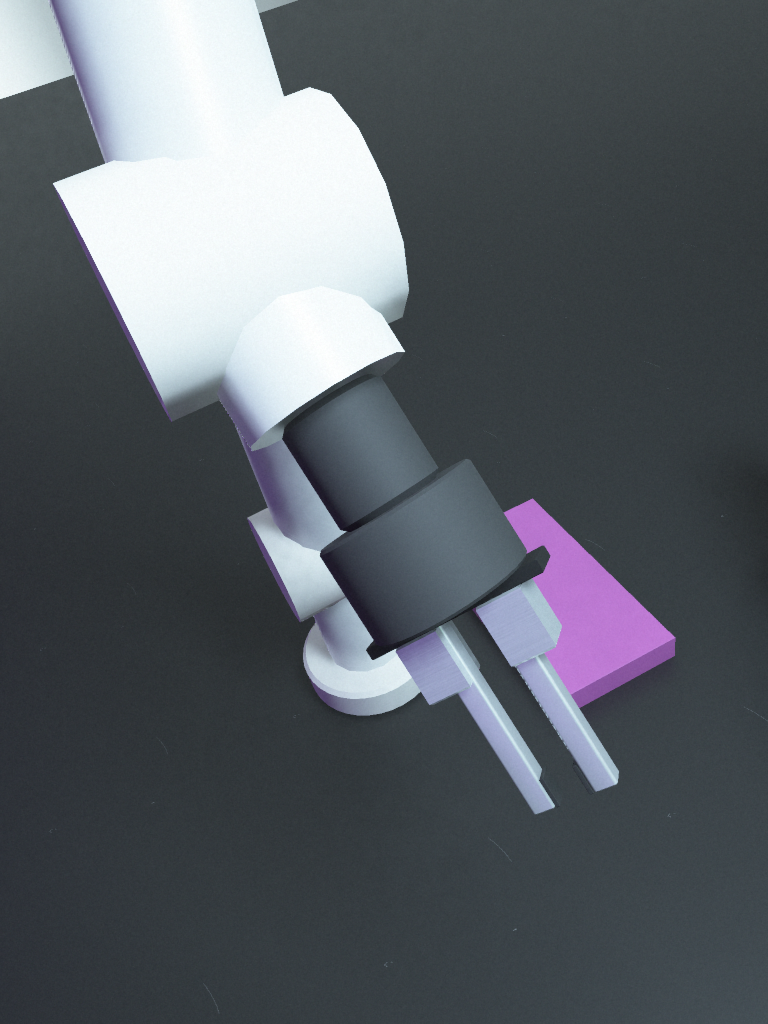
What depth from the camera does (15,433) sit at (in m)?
1.31

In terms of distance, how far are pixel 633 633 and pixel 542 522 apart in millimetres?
173

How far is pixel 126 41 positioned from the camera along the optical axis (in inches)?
11.07

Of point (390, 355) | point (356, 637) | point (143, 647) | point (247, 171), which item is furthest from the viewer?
point (143, 647)

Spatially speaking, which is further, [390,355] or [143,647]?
[143,647]

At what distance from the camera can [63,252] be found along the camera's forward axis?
6.359 ft

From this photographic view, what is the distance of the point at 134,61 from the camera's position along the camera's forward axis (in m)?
0.28

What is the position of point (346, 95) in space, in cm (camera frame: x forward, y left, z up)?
(244.3, 11.5, 128.0)

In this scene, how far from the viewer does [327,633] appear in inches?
28.43

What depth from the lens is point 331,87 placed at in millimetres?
2558

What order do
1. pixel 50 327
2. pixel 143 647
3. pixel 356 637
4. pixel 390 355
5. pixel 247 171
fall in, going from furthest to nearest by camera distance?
pixel 50 327 → pixel 143 647 → pixel 356 637 → pixel 390 355 → pixel 247 171

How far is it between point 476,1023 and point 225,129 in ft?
1.85

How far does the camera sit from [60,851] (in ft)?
2.35

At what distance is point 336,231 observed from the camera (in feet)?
0.96

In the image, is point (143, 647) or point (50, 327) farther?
point (50, 327)

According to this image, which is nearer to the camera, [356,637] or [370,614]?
[370,614]

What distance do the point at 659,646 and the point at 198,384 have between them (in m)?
0.54

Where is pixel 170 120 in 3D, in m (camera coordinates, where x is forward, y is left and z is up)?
(0.285, 0.077, 0.140)

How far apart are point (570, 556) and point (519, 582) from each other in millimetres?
507

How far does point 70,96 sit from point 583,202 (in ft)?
9.53

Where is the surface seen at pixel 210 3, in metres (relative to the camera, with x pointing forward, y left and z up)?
(0.285, 0.062, 0.183)

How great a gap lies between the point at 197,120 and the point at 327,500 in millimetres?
148

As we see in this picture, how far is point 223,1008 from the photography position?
587 millimetres
